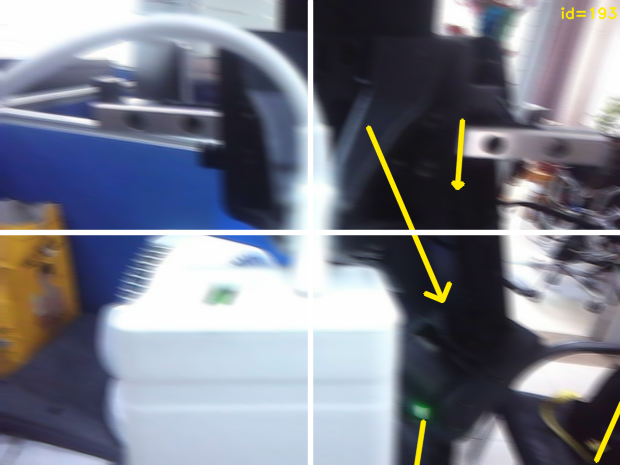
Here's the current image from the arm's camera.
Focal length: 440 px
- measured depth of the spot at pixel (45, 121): 784 millimetres
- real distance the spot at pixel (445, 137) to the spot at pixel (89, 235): 851 millimetres
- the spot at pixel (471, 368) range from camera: 352 millimetres
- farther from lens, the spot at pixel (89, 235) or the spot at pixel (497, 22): The spot at pixel (497, 22)
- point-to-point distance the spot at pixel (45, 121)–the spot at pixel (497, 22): 1557 millimetres
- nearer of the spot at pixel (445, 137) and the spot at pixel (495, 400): The spot at pixel (445, 137)
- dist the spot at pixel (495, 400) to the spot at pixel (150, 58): 888 millimetres
